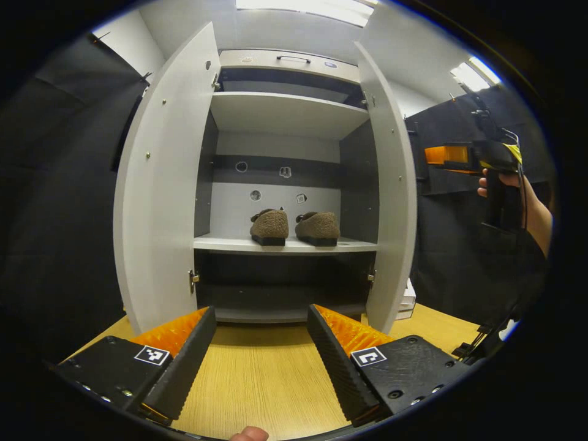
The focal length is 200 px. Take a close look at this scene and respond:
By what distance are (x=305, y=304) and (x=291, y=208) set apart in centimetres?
37.8

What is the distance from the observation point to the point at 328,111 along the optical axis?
50.4cm

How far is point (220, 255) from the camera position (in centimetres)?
63.4

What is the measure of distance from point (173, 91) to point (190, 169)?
19.1 cm

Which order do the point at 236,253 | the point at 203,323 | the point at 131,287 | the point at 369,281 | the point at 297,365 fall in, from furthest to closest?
the point at 236,253, the point at 369,281, the point at 297,365, the point at 131,287, the point at 203,323

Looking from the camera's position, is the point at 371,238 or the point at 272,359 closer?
the point at 272,359

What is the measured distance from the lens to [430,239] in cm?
107.2

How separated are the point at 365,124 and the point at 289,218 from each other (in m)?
0.460

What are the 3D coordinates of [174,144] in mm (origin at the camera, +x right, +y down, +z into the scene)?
(-187, -142, 248)

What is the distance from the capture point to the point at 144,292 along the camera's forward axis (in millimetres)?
172

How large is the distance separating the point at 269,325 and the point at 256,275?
0.684 feet

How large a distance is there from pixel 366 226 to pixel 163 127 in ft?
1.797

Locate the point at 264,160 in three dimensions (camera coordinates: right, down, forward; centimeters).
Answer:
(-10.1, -24.7, 67.4)

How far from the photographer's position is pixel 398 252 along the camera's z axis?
388mm

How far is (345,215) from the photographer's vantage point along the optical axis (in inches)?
26.89

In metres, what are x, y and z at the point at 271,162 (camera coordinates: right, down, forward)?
(-0.077, -0.239, 0.679)

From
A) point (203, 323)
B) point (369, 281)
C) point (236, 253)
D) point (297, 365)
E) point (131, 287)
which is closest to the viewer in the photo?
point (203, 323)

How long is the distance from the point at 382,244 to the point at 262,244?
29.5 centimetres

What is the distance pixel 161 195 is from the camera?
22.9 centimetres

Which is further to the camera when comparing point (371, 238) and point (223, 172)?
point (223, 172)

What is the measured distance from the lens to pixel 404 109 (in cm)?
121.8

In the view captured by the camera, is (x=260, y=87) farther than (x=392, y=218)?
Yes

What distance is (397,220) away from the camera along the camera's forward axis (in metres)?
0.399
